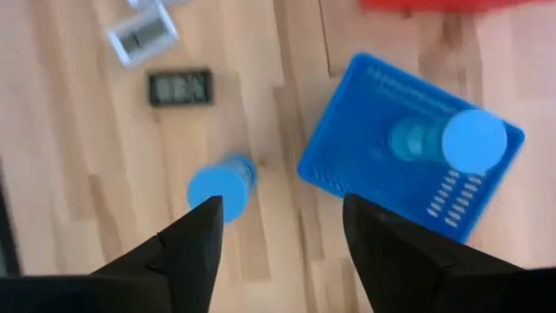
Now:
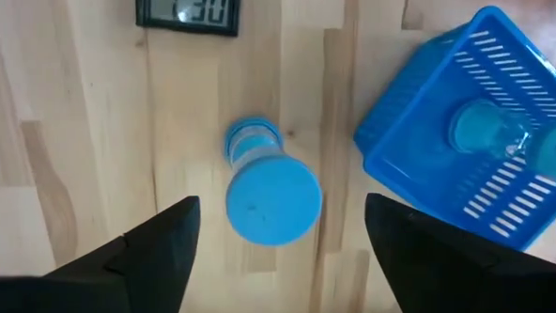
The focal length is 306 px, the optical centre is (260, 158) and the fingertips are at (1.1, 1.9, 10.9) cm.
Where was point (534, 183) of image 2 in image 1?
[467, 184]
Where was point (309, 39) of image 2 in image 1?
[263, 97]
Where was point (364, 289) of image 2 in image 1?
[356, 297]
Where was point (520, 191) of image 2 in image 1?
[460, 191]
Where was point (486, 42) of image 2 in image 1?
[376, 74]
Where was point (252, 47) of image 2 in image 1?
[225, 109]
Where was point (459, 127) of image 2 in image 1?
[393, 139]
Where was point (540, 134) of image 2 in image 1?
[441, 129]
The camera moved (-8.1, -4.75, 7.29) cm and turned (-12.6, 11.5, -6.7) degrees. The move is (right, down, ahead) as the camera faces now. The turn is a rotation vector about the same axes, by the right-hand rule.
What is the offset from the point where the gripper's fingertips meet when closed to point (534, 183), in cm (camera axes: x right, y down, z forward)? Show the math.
Same point in image 1: (467, 184)
Lens distortion: small
With the camera's turn undone = (467, 184) rotated by (12.6, -11.5, 6.7) degrees = (387, 135)
Shift in x = 387 − 534 = -147 px
Pixels from centre = 387 − 260 = 127 px
Depth = (focal length × move right − pixels from centre × move ahead) ÷ shift = (306 × (-8.1) − 127 × 7.29) ÷ (-147) = (-2478.6 − 925.83) ÷ (-147) = -3404.43 ÷ (-147) = 23.2 cm
Right of the camera ≈ 21.2 cm
Down from the camera ≈ 2.0 cm
From the fingertips = (right, down, depth) − fingertips = (21.2, 2.0, 23.2) − (1.1, 1.9, 10.9) = (20.1, 0.1, 12.3) cm
If I closed now, would that point be between the fingertips? no
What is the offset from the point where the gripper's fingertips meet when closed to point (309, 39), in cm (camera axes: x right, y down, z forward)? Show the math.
Same point in image 1: (263, 97)
Lens distortion: small
With the camera's turn undone = (263, 97) rotated by (12.6, -11.5, 6.7) degrees = (211, 18)
Shift in x = 211 − 309 = -98 px
Pixels from centre = 211 − 260 = -49 px
Depth = (focal length × move right − pixels from centre × move ahead) ÷ shift = (306 × (-8.1) − (-49) × 7.29) ÷ (-98) = (-2478.6 − (-357.21)) ÷ (-98) = -2121.39 ÷ (-98) = 21.6 cm
Right of the camera = (x − centre x) × depth ÷ focal length = (309 − 260) × 21.6 ÷ 306 = 3.5 cm
Down from the camera = (y − centre y) × depth ÷ focal length = (39 − 158) × 21.6 ÷ 306 = -8.4 cm
From the fingertips = (right, down, depth) − fingertips = (3.5, -8.4, 21.6) − (1.1, 1.9, 10.9) = (2.4, -10.3, 10.7) cm
If I closed now, would that point be between the fingertips? no
